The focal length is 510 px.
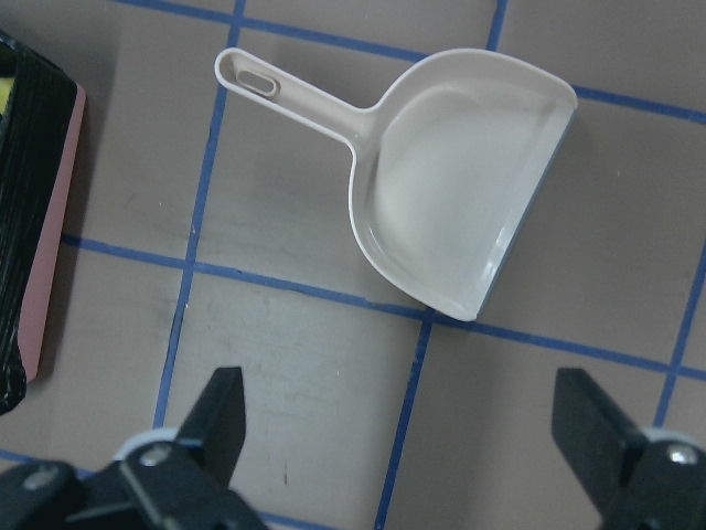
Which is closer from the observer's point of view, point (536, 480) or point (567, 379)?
point (567, 379)

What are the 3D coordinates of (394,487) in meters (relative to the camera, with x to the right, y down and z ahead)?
(0.035, 0.217, 0.494)

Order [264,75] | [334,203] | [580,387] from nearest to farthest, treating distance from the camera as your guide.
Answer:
[580,387] → [264,75] → [334,203]

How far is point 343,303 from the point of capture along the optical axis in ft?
1.620

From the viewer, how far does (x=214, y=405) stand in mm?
117

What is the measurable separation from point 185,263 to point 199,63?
0.636 ft

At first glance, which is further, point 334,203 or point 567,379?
point 334,203

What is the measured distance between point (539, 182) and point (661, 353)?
0.200m

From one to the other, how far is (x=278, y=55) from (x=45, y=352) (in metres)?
0.373

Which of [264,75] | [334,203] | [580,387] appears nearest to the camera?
[580,387]

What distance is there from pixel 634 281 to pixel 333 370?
0.300m

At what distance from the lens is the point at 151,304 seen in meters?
0.498

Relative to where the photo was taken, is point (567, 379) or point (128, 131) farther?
point (128, 131)

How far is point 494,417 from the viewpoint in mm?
488

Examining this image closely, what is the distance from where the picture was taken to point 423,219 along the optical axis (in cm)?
48.7

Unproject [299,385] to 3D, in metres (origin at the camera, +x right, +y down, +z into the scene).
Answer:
(-0.057, 0.119, 0.498)

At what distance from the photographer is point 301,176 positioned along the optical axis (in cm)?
49.1

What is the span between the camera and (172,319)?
498 millimetres

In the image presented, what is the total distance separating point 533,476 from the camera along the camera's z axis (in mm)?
487

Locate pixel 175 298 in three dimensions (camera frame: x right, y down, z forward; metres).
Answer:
(-0.177, 0.034, 0.497)

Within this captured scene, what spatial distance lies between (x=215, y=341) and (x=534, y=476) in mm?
332

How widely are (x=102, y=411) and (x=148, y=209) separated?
20.5cm

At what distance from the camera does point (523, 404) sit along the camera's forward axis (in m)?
0.487
